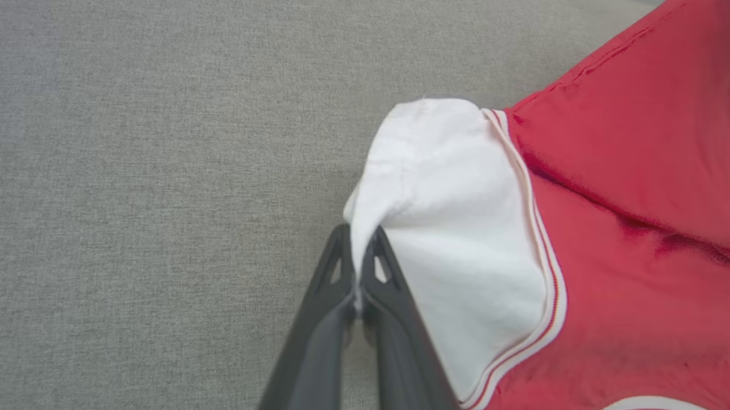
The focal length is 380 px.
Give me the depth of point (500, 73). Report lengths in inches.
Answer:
~12.5 in
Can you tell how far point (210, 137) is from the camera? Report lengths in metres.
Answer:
~0.221 m
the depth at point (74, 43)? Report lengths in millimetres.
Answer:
~226 mm
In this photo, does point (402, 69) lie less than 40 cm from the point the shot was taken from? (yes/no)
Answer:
Yes
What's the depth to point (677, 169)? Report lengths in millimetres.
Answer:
~284 mm
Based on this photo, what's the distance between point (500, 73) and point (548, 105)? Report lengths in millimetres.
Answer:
~70 mm
